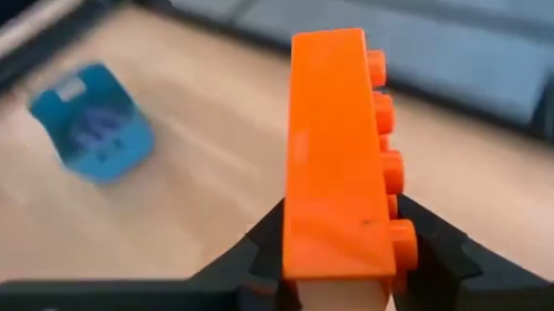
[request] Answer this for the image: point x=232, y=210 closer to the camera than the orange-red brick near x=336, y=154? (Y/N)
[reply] N
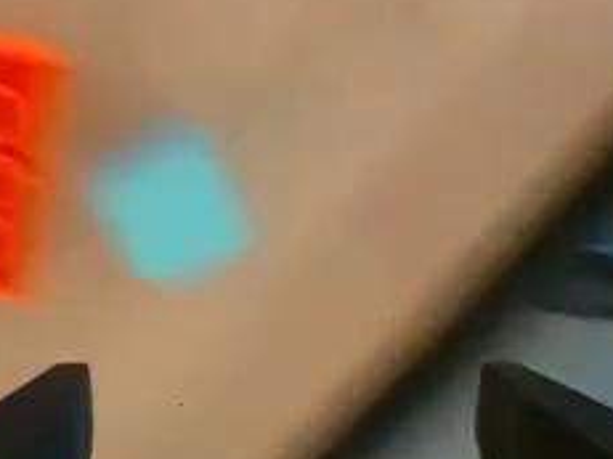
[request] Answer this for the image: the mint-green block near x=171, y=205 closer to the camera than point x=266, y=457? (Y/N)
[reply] Y
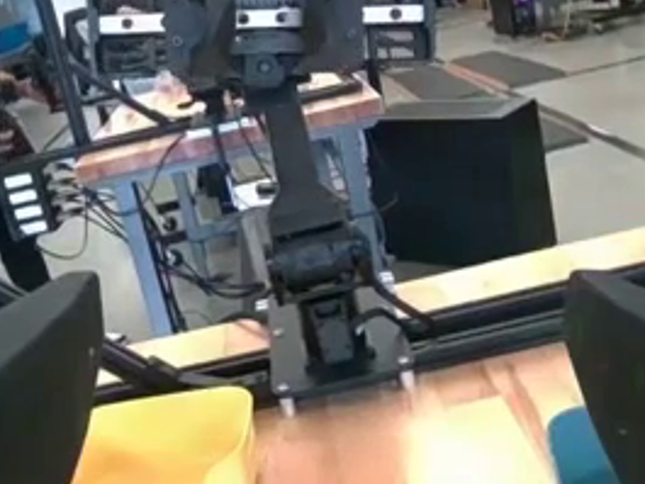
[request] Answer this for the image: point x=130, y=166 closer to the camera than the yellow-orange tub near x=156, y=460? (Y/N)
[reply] N
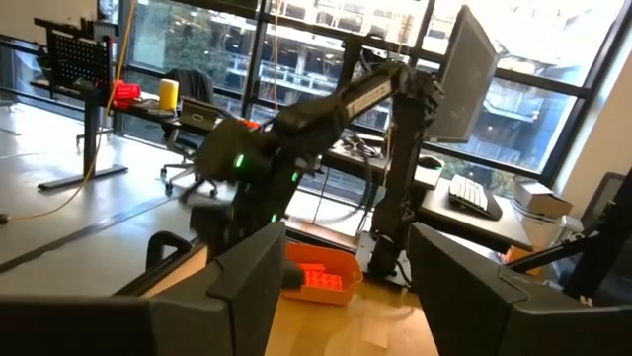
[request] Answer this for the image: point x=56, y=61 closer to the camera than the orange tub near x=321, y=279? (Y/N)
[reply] N
